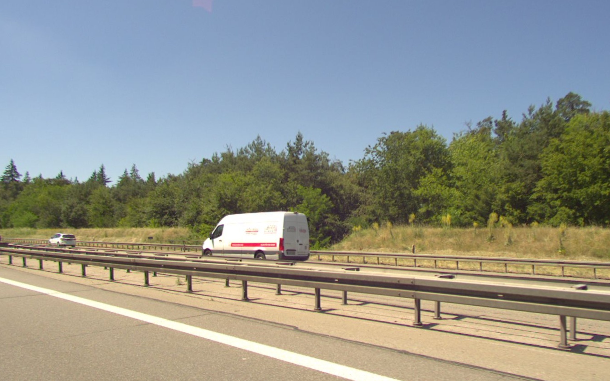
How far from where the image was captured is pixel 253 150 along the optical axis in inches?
2962

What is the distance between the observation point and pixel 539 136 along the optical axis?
4217 cm

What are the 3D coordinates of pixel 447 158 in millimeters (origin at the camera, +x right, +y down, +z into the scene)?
(15467, -3346, 49605)

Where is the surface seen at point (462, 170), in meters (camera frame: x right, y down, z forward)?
(15.11, -1.83, 43.96)

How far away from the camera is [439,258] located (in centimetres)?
2877

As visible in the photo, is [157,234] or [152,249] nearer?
[152,249]

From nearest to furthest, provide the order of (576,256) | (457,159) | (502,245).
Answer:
(576,256), (502,245), (457,159)

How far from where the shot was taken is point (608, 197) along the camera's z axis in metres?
33.0

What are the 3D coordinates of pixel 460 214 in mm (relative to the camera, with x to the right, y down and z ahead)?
(13771, 2126, 40380)

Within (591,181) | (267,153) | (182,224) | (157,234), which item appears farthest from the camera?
(267,153)

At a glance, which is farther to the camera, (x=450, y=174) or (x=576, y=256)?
(x=450, y=174)

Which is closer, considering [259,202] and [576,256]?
[576,256]

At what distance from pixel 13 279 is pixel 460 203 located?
1502 inches

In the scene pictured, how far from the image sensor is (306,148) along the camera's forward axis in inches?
2649

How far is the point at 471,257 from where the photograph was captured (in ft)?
90.1

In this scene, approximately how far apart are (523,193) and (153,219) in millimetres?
51831

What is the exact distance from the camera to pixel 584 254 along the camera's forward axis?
2393 cm

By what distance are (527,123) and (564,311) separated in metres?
45.6

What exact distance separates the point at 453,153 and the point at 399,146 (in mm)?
5747

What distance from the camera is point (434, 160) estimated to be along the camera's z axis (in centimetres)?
4871

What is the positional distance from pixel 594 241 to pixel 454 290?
22.9 metres

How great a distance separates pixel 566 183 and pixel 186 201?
52.5m

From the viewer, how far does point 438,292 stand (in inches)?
249
